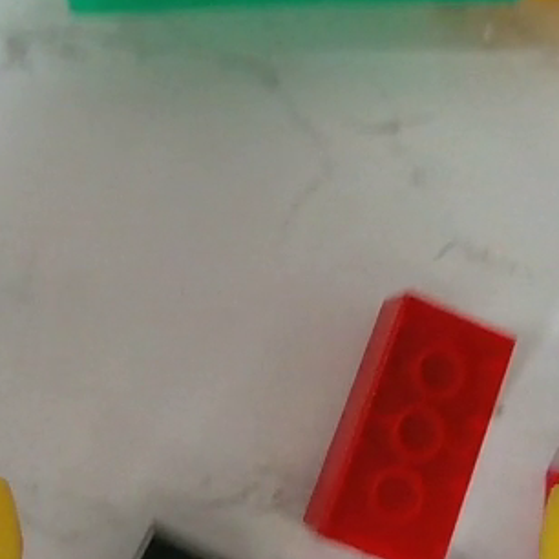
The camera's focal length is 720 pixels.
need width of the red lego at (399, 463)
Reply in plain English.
The span of the red lego at (399, 463) from edge to edge is 34 millimeters.

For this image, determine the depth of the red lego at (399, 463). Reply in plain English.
The depth at the red lego at (399, 463) is 175 millimeters.

